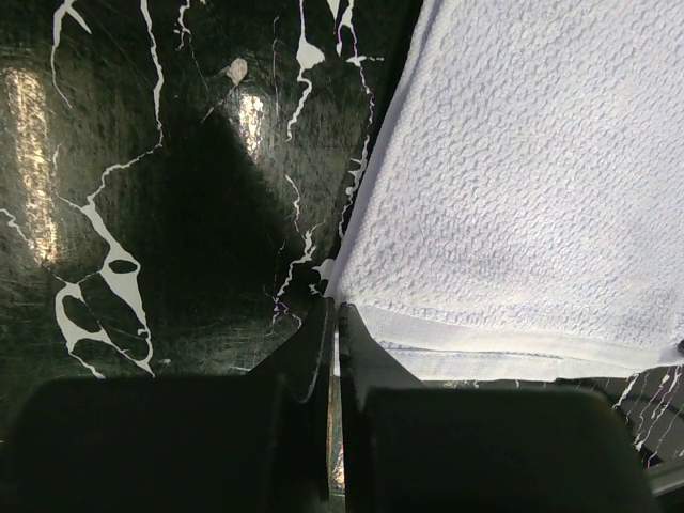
more distant: the surface at 654,286 or the surface at 450,223 ... The surface at 654,286.
more distant: the surface at 99,267 or the surface at 499,339 ... The surface at 499,339.
more distant: the surface at 354,197 or the surface at 159,71 ... The surface at 354,197.
depth of the surface at 49,103 ... 101 millimeters.
straight-line distance the surface at 450,223 to the surface at 49,103 ... 126 millimeters.
3D dist the surface at 159,71 to the surface at 354,197 ... 68 millimeters.
